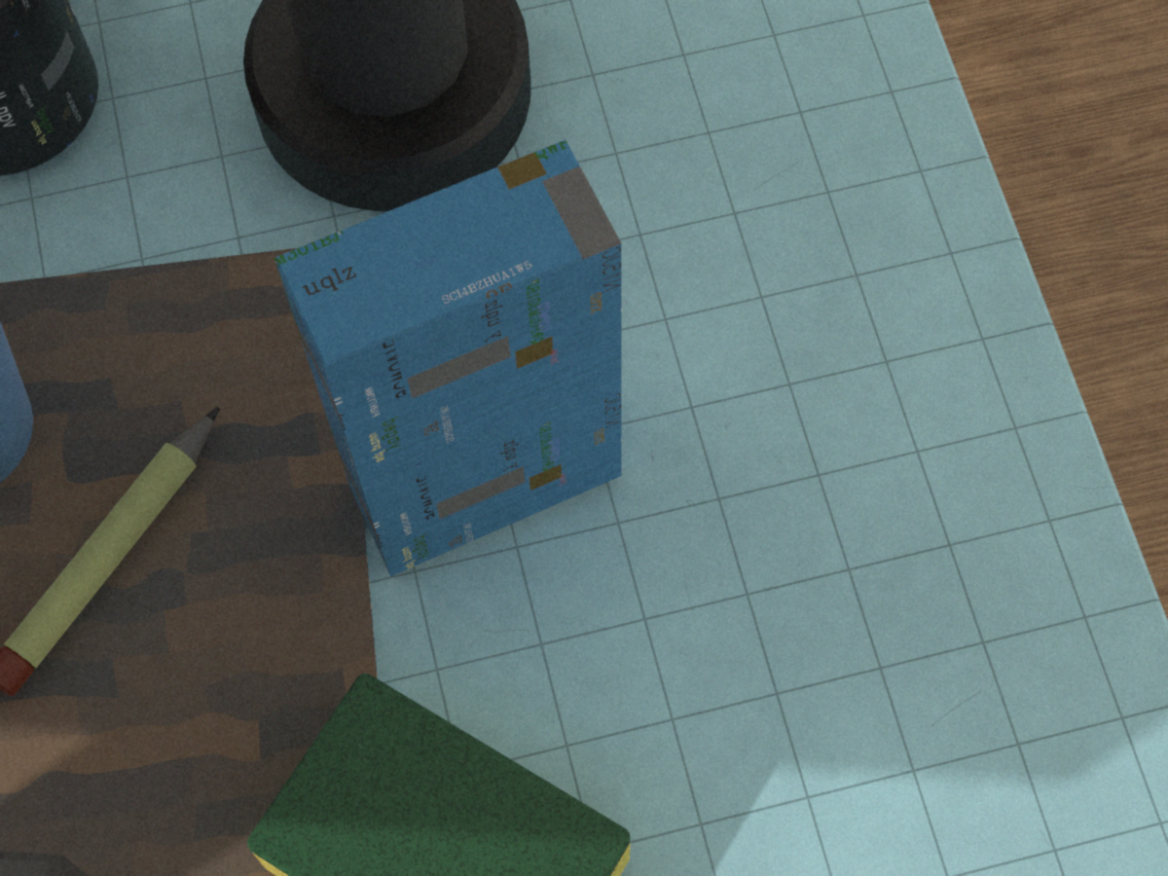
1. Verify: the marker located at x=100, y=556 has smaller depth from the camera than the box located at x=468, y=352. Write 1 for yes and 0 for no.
0
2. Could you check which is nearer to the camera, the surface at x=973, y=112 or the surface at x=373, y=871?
the surface at x=373, y=871
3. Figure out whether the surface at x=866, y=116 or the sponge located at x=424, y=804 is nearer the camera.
the sponge located at x=424, y=804
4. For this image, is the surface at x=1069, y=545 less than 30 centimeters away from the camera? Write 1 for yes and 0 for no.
0
